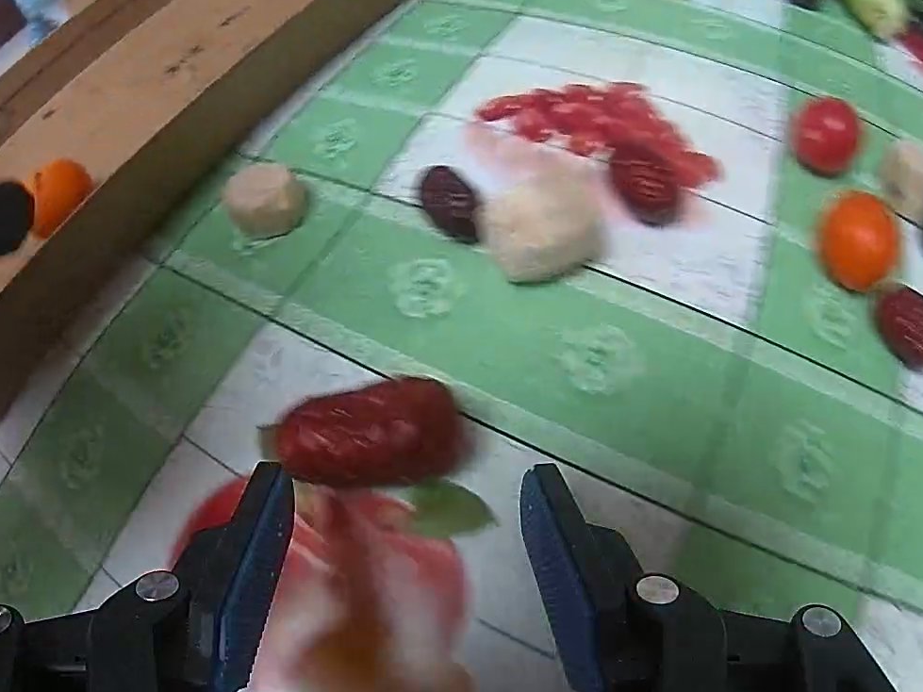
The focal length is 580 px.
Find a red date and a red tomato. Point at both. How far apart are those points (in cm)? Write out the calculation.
Red date: at (372, 434), depth ~ 12.8 cm
Red tomato: at (827, 134), depth ~ 15.6 cm
Offset across the image ~ 18.3 cm
Depth offset = 15.6 - 12.8 = 2.8 cm
Total distance = sqrt(offset across the image**2 + depth offset**2) = sqrt(18.3**2 + 2.8**2) = 18.5 cm
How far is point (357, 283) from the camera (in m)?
0.181
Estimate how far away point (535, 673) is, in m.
0.113
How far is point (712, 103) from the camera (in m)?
0.201
